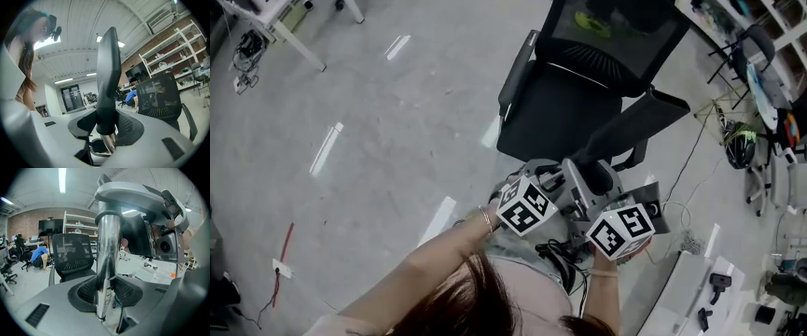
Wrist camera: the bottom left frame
the surface at (72,227) → the surface at (66,268) length (meters):
2.75
viewer distance to the surface at (66,268) (meters):
0.50
farther from camera (the surface at (138,276) vs the surface at (72,227)):
surface at (72,227)
larger camera distance the surface at (86,272) or the surface at (92,269):
surface at (92,269)
